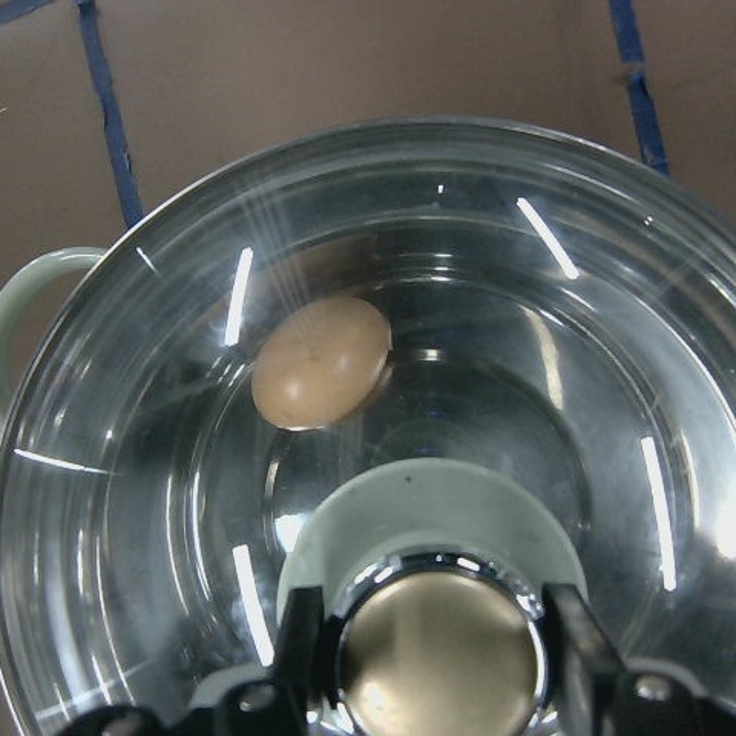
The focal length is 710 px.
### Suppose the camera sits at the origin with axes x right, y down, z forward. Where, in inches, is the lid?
(2.8, -0.2, 9.6)

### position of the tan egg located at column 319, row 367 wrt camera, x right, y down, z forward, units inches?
(-0.9, 0.1, 10.1)

